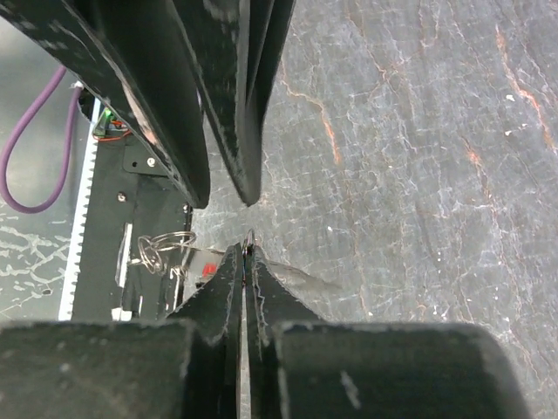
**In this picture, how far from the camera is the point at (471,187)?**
approximately 47.0 cm

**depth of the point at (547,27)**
approximately 51.8 cm

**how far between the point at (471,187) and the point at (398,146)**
approximately 9.9 cm

